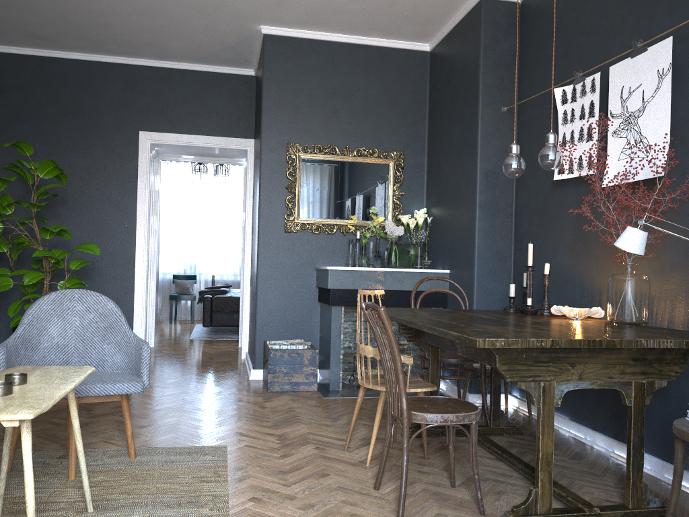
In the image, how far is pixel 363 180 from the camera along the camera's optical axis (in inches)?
207

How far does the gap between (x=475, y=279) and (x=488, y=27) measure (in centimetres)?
183

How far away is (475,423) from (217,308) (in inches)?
236

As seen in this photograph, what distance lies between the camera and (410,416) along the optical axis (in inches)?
90.9

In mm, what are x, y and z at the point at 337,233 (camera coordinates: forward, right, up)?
(5233, -62, 299)

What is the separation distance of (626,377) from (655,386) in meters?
0.14

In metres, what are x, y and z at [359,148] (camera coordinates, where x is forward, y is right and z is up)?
(5.24, 0.13, 1.05)

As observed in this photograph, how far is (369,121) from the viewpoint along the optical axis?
5.29 m

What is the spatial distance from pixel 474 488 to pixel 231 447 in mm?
1262

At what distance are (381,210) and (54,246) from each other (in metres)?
3.22

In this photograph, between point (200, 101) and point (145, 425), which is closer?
point (145, 425)

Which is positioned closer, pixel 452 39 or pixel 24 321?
pixel 24 321

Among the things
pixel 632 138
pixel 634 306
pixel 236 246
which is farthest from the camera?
pixel 236 246

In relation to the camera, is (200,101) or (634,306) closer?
(634,306)

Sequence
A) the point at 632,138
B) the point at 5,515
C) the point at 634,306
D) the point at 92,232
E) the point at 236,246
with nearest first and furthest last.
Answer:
the point at 5,515
the point at 634,306
the point at 632,138
the point at 92,232
the point at 236,246

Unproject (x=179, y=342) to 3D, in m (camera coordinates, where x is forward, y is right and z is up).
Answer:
(7.39, -2.05, -0.92)

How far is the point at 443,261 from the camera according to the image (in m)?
4.94

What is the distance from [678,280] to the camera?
279cm

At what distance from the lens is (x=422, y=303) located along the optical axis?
15.7ft

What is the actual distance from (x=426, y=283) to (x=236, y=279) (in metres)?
6.39

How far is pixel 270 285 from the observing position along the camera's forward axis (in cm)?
511

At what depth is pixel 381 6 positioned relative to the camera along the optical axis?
463 cm

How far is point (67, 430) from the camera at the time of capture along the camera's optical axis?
9.64 feet
